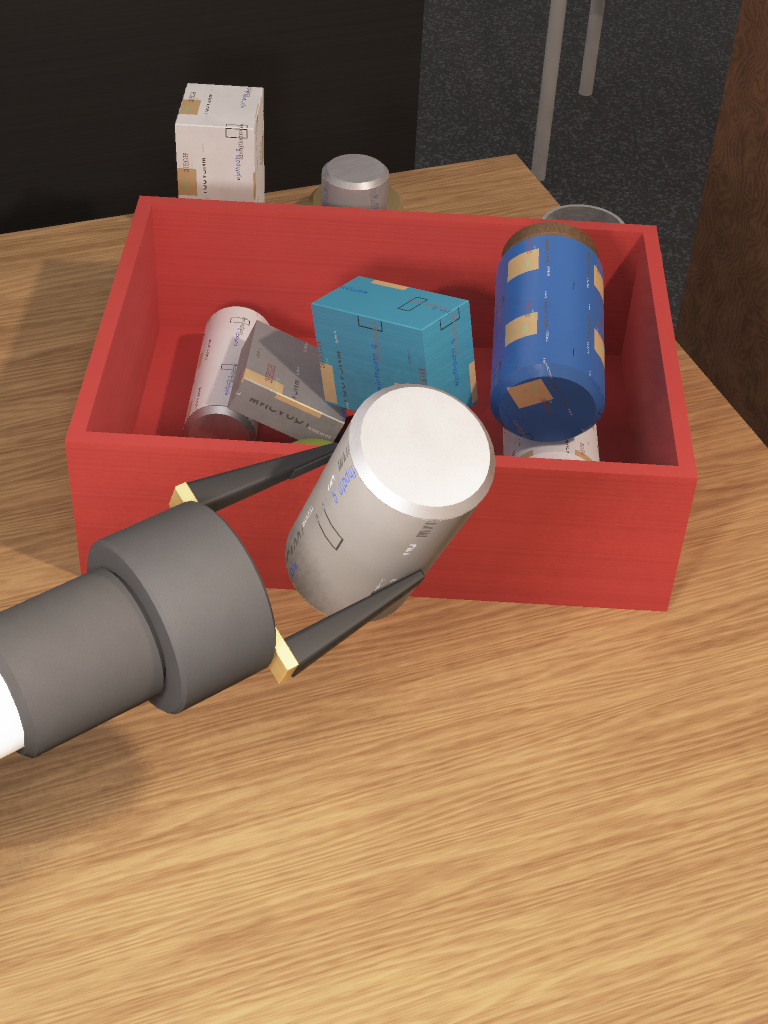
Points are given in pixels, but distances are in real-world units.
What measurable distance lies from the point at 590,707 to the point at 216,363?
1.261ft

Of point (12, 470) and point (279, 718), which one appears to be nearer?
point (279, 718)

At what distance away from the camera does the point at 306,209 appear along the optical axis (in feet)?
3.96

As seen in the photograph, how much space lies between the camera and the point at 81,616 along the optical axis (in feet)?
2.04

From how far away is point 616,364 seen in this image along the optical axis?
127.2 centimetres

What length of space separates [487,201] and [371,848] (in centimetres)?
73.7

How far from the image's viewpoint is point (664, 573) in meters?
1.04

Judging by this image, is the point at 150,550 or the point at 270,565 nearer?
the point at 150,550

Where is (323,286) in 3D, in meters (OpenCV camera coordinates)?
(-0.048, -0.180, 1.248)

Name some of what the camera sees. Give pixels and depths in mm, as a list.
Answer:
- can (389, 496): 652 mm

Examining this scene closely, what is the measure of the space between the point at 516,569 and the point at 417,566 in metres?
0.35

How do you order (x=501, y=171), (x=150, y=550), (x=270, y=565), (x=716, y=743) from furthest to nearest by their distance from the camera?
1. (x=501, y=171)
2. (x=270, y=565)
3. (x=716, y=743)
4. (x=150, y=550)

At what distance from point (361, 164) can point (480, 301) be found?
14.3 cm

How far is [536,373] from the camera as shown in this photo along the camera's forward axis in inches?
40.54

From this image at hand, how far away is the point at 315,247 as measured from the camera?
1.22 m

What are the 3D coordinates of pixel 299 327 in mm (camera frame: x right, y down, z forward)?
(-69, -150, 1275)

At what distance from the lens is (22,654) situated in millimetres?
607

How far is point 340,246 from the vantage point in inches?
48.12
